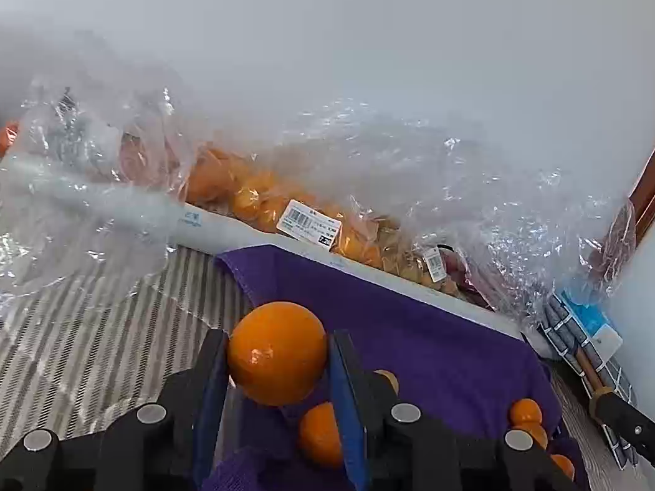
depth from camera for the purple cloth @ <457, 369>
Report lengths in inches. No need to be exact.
It's roughly 13 inches from the lens.
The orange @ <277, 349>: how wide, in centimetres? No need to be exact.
3 centimetres, roughly.
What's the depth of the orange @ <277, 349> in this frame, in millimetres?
Around 109 millimetres.
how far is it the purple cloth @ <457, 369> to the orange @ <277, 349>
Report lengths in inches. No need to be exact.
It's about 11 inches.
